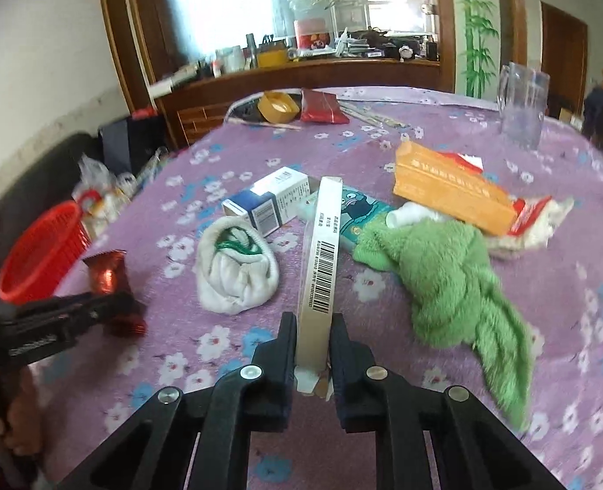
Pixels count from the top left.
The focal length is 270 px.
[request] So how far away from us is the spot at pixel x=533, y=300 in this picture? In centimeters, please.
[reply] Estimated at 14.3 centimeters.
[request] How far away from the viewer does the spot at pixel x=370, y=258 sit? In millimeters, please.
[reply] It's 187 millimeters away.
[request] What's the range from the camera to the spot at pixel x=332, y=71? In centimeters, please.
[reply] Approximately 69.6 centimeters.
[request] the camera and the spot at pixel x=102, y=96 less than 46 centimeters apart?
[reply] No
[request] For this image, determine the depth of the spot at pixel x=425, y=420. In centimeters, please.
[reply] Somewhere near 5.8 centimeters.
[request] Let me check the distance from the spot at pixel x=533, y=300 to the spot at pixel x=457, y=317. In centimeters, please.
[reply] ~10.5 centimeters
